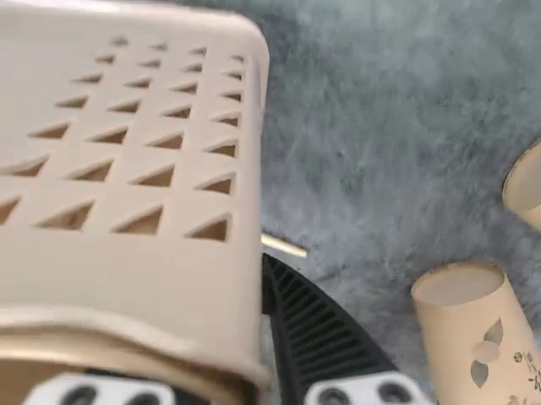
the surface at x=458, y=121 distance from lens ... 23.0 centimetres
the surface at x=292, y=358 distance from lens ... 8.8 centimetres
the surface at x=417, y=198 distance from lens ... 24.1 centimetres
the surface at x=471, y=392 distance from lens ... 21.2 centimetres
the surface at x=407, y=315 distance from lens ... 26.1 centimetres
